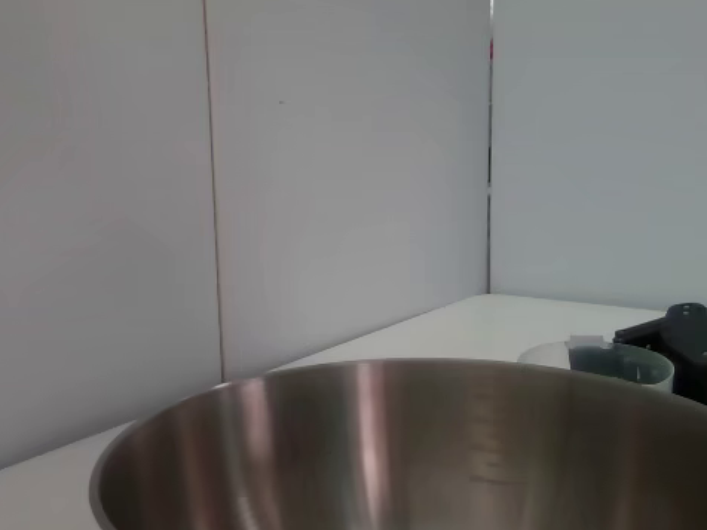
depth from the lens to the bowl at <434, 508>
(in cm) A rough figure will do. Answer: 39 cm.
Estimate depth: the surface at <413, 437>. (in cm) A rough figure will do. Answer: 40 cm.
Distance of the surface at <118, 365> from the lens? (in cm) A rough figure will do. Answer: 59 cm.
